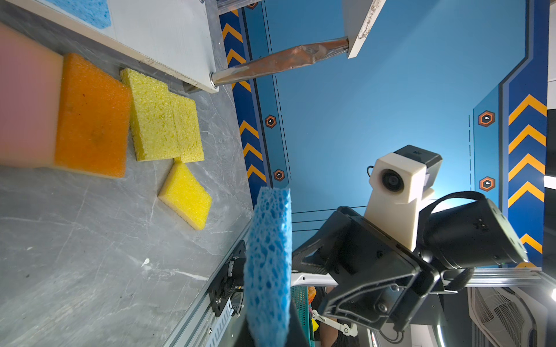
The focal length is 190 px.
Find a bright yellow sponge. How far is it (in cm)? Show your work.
Position in the image: (184, 109)
Edges: (184, 97), (189, 162)
Span in pixels = √((189 - 184)² + (162 - 97)²) = 65 px
Physical span ≈ 12.1 cm
Depth = focal length · physical span / span in pixels = 190 · 12.1 / 65 = 35.4 cm
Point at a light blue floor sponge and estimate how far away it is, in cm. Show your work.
Position in the image: (267, 271)
Edges: (244, 266), (291, 268)
Span in pixels = √((291 - 244)² + (268 - 266)²) = 47 px
Physical span ≈ 1.8 cm
Depth = focal length · physical span / span in pixels = 190 · 1.8 / 47 = 7.3 cm
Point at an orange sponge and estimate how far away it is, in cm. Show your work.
Position in the image: (95, 99)
Edges: (89, 173), (98, 68)
Span in pixels = √((98 - 89)² + (173 - 68)²) = 105 px
Physical span ≈ 11.5 cm
Depth = focal length · physical span / span in pixels = 190 · 11.5 / 105 = 20.8 cm
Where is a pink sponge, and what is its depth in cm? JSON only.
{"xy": [43, 82], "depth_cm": 17.0}
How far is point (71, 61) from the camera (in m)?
0.201
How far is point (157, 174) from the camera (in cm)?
31.9
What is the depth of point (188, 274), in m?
0.362
